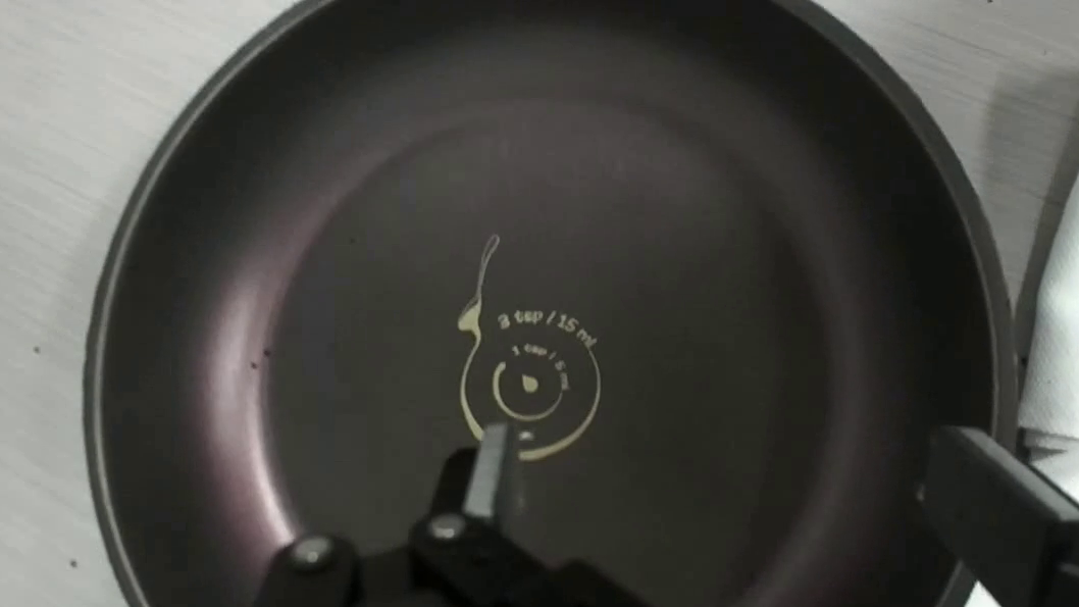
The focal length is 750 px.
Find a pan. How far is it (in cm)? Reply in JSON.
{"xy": [591, 220], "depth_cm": 30.5}
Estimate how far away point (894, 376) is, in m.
0.27
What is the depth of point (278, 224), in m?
0.32
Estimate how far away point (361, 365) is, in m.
0.32
